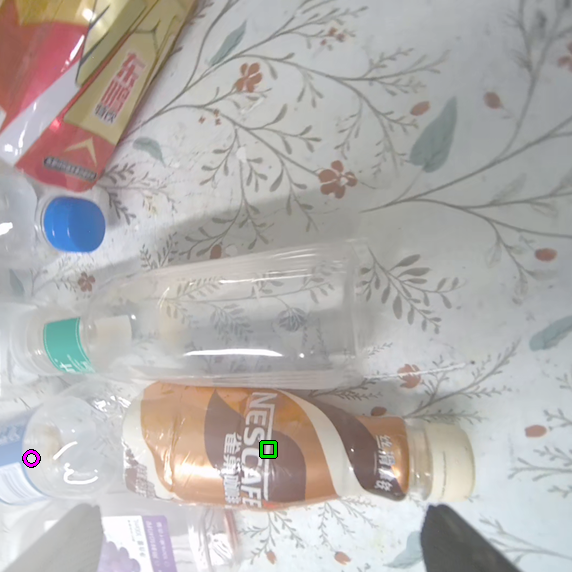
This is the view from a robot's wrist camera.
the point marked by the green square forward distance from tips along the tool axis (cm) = 5.7
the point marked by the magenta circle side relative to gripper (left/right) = left
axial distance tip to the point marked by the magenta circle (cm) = 8.8
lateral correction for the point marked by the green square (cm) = 0.4 right
